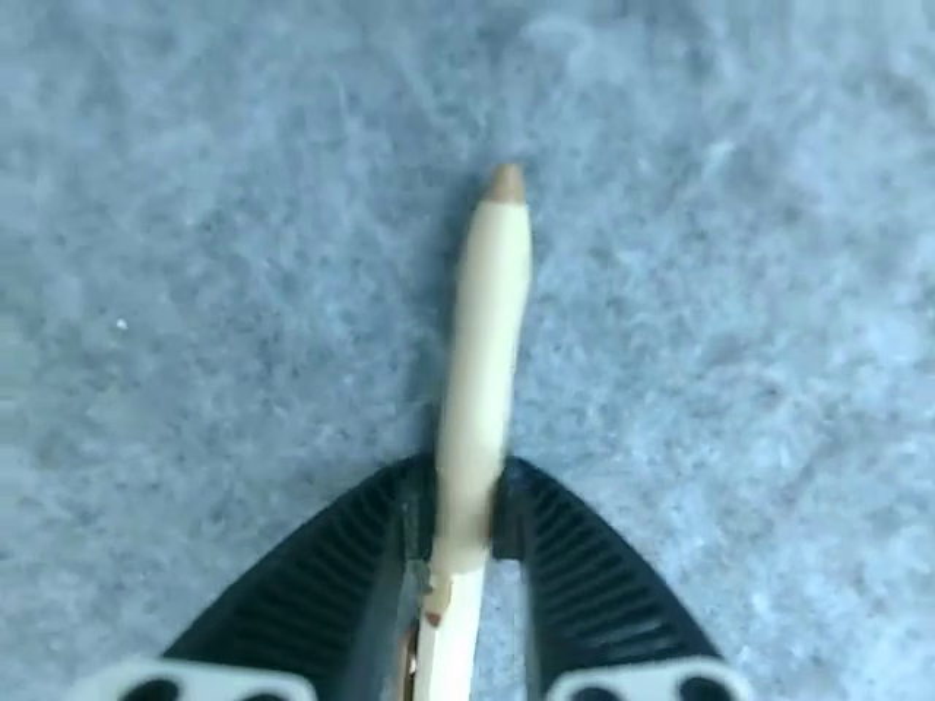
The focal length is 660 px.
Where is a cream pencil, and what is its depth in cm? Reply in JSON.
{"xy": [490, 313], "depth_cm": 9.9}
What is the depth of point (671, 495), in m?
0.12
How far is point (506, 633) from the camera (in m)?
0.13
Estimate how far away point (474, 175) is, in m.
0.10
